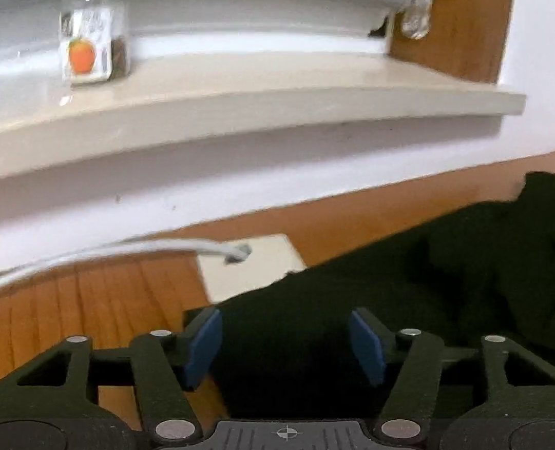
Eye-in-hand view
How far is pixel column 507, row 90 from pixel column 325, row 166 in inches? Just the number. 9.2
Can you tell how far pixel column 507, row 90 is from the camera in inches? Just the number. 13.9
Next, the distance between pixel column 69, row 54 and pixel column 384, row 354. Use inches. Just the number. 9.1
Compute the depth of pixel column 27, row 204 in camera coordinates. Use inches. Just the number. 8.5
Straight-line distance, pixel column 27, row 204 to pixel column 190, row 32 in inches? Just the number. 7.6
